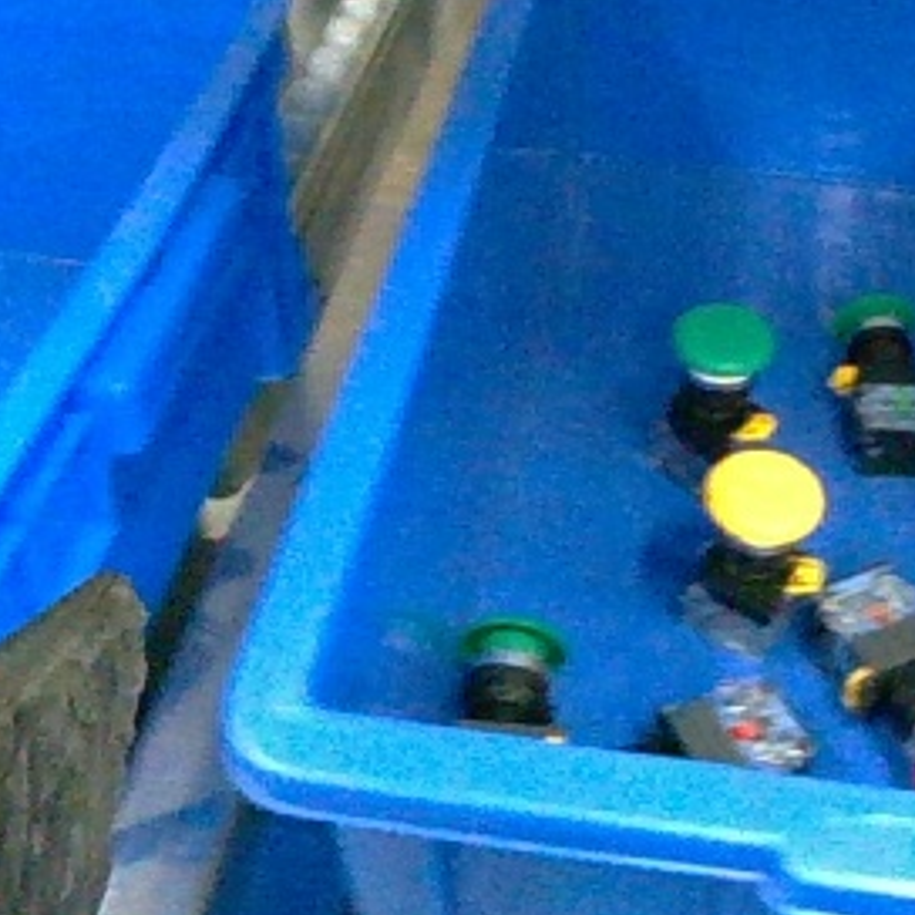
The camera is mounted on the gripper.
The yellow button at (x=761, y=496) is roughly 4 centimetres across.
